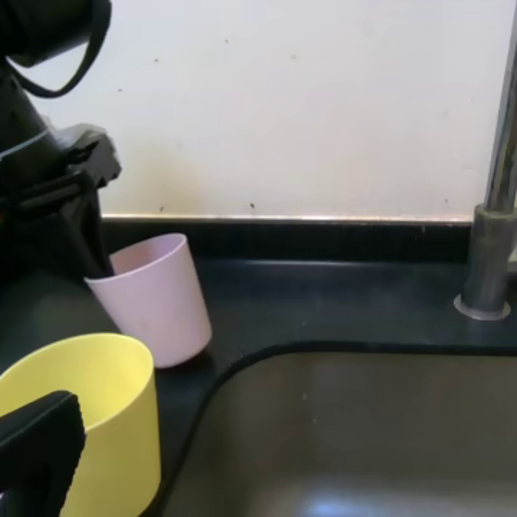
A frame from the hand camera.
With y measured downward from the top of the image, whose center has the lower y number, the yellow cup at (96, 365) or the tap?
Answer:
the tap
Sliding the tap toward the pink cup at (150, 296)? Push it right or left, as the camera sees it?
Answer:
left
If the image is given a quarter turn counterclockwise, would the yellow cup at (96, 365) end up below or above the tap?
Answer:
below
